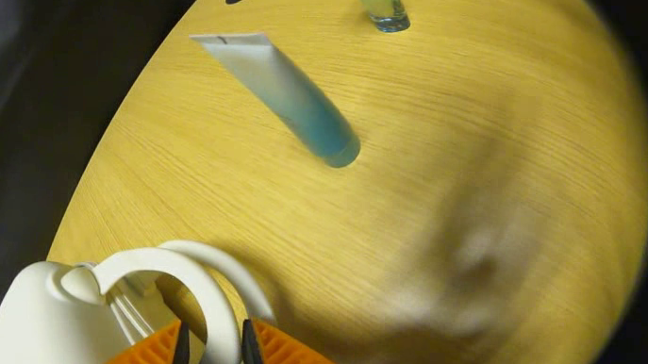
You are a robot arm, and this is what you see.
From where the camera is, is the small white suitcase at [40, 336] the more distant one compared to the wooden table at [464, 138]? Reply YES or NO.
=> NO
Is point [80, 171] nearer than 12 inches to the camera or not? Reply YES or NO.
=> NO
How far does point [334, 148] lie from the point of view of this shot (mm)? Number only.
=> 186
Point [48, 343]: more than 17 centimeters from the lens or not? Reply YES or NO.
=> NO
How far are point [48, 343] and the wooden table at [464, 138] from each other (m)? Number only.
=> 0.263
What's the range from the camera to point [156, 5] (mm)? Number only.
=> 425
